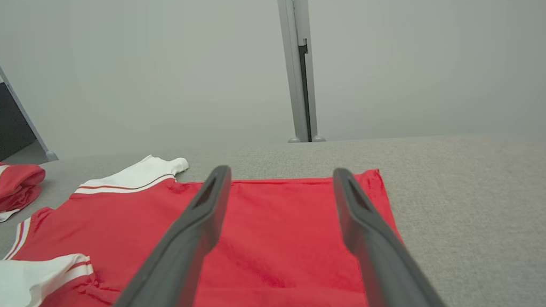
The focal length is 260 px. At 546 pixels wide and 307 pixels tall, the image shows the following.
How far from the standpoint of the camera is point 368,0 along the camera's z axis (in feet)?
1.814

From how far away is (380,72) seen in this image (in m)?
0.616

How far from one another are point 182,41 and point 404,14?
1.766 feet

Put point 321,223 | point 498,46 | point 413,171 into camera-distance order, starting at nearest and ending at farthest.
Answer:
point 321,223 < point 413,171 < point 498,46

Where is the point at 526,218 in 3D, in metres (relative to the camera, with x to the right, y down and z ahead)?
(0.238, 0.061, 0.224)

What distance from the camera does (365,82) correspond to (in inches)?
25.00

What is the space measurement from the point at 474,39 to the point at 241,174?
0.581 meters

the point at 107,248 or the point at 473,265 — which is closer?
the point at 473,265

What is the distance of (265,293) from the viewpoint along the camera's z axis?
191 mm

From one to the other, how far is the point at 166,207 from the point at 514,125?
30.92 inches

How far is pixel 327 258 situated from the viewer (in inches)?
8.65

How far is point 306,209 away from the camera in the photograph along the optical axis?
27.8cm

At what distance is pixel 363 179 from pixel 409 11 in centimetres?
46.0

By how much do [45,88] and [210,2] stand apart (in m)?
0.665

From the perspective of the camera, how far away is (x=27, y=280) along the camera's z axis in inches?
9.15

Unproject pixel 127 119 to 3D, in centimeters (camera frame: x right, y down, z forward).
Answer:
(-46.7, -11.1, 85.2)

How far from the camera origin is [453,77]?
583 millimetres

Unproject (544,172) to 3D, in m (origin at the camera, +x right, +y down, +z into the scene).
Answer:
(0.318, 0.023, 0.278)

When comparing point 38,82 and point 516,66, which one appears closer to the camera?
point 516,66

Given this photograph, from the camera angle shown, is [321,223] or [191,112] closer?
[321,223]

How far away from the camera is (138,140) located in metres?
0.887

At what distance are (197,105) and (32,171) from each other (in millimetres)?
426

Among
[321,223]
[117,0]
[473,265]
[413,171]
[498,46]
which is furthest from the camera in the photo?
[117,0]
